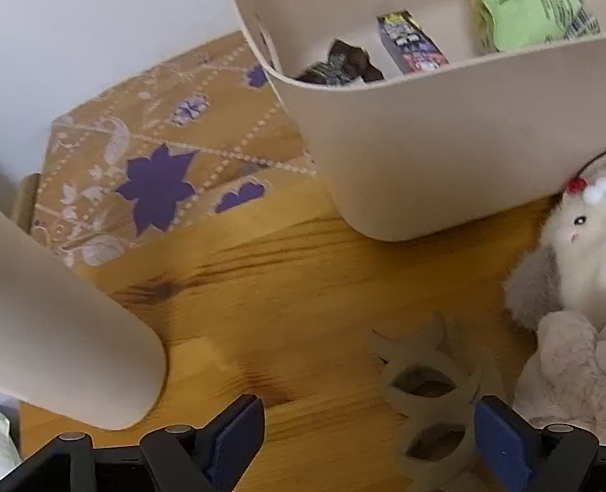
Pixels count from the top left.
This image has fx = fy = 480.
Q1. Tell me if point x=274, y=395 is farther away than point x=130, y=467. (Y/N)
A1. Y

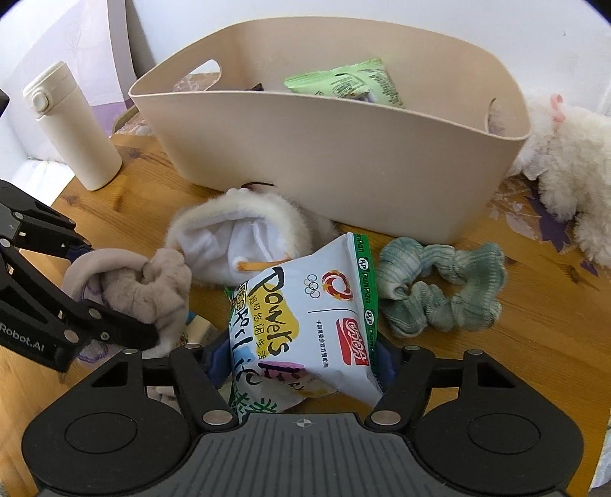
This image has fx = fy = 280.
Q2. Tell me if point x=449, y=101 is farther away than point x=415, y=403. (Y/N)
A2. Y

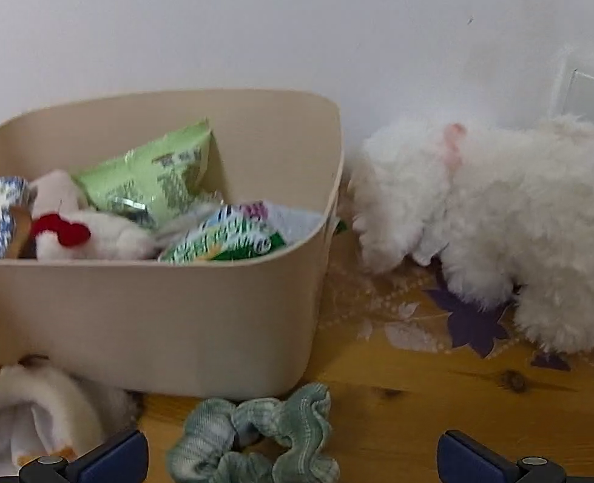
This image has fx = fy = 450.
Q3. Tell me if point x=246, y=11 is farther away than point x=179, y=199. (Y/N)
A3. Y

